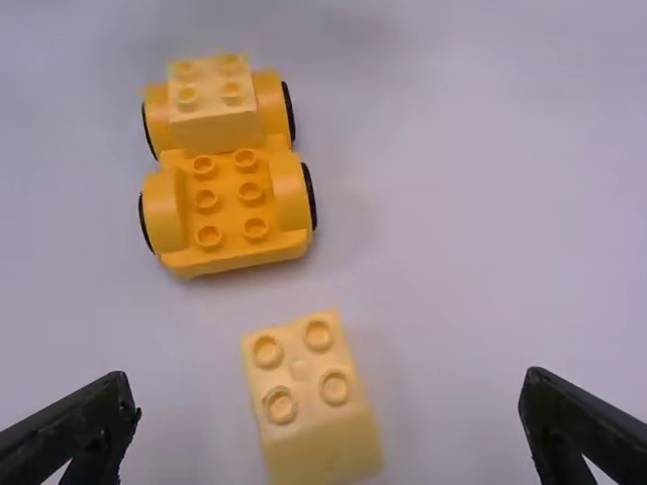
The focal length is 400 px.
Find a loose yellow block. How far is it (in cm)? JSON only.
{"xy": [316, 428], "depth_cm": 10.9}
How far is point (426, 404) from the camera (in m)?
0.131
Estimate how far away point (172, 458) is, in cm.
12.2
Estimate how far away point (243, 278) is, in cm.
15.3
